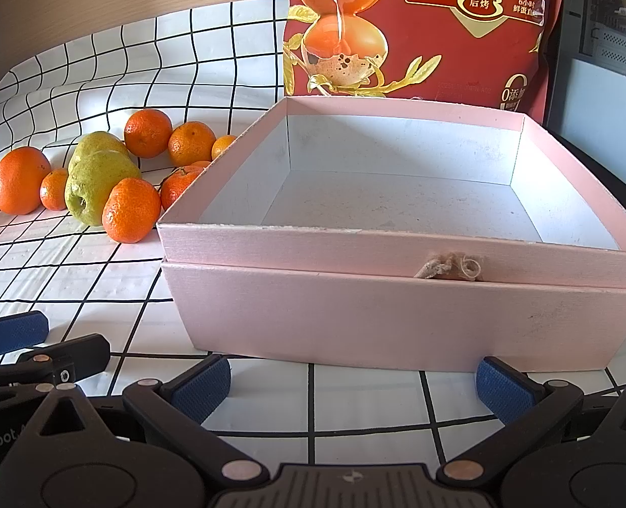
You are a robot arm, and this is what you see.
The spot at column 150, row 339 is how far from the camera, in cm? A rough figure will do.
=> 18 cm
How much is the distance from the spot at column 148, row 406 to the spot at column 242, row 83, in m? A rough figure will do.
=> 0.40 m
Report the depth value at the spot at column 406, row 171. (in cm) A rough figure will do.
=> 29 cm
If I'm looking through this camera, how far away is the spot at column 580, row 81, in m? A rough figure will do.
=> 0.26 m
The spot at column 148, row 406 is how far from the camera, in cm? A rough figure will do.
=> 7 cm
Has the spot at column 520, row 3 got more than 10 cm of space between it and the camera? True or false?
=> true
